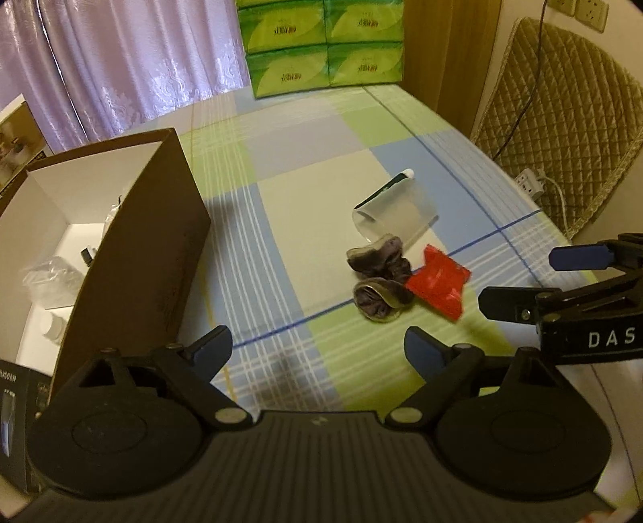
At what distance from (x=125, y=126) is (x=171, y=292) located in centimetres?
131.8

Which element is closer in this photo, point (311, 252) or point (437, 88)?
point (311, 252)

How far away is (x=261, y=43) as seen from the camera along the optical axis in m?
0.376

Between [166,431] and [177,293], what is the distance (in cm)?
20.3

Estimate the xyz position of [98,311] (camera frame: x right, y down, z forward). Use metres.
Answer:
(-0.126, 0.031, 0.134)

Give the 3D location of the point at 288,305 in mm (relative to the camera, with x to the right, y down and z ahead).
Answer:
(-26, 41, 247)

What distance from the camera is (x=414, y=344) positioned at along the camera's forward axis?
5.07 inches

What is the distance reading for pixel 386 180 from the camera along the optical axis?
327 mm

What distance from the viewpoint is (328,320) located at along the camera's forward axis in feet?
0.785

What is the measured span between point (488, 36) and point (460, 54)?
127 mm

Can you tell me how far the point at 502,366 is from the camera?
0.262 feet

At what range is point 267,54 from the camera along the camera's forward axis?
39.5 centimetres

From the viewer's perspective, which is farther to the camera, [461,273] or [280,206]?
[280,206]

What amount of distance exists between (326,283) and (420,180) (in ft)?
0.568

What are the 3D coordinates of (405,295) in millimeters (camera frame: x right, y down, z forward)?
(64, 29, 218)

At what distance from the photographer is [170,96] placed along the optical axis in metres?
1.096

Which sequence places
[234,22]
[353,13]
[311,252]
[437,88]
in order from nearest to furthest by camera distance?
[311,252]
[353,13]
[437,88]
[234,22]

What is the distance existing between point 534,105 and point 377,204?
64.6 centimetres

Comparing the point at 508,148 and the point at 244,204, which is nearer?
the point at 244,204

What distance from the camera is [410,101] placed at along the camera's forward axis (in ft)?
1.428

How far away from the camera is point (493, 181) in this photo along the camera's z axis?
32.5cm

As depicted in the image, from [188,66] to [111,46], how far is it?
388 mm

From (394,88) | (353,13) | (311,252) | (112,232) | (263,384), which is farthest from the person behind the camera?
(394,88)
